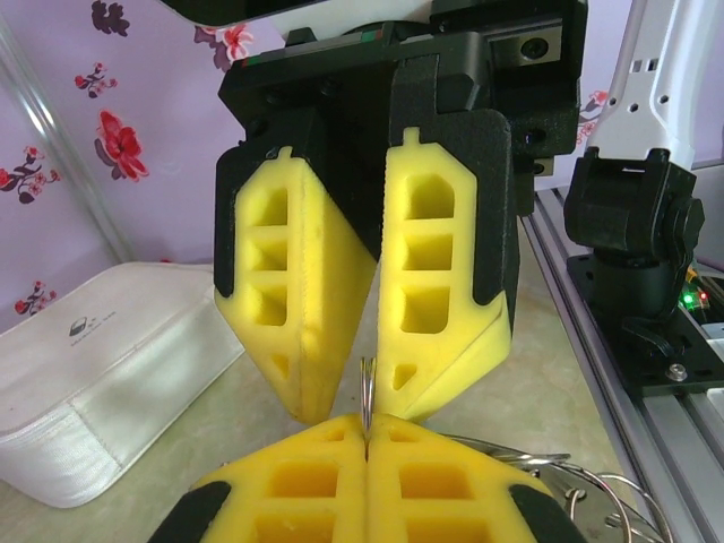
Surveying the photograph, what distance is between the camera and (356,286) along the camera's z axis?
136 mm

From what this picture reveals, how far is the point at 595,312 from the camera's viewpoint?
0.404 meters

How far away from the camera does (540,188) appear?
0.686 metres

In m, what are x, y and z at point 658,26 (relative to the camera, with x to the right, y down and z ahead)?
(0.207, -0.171, 0.307)

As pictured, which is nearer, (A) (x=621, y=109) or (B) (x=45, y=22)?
(A) (x=621, y=109)

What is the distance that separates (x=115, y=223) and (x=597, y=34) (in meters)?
0.828

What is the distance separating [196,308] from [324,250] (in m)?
0.377

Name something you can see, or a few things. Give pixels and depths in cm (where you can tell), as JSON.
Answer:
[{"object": "keyring", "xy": [365, 398]}, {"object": "white box", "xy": [80, 385], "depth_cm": 37.0}]

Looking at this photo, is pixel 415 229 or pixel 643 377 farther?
pixel 643 377

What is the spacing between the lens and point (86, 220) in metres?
0.784

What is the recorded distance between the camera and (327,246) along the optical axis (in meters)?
0.117

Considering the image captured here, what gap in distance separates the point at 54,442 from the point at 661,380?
47.1cm

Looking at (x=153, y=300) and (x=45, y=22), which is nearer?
(x=153, y=300)

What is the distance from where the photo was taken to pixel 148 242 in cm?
83.3

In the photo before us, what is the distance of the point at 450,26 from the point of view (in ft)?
0.364

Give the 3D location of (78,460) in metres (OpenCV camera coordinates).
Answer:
(-0.235, 0.157, 0.364)

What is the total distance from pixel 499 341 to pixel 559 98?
0.068m

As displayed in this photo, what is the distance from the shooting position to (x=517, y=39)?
10.4 centimetres
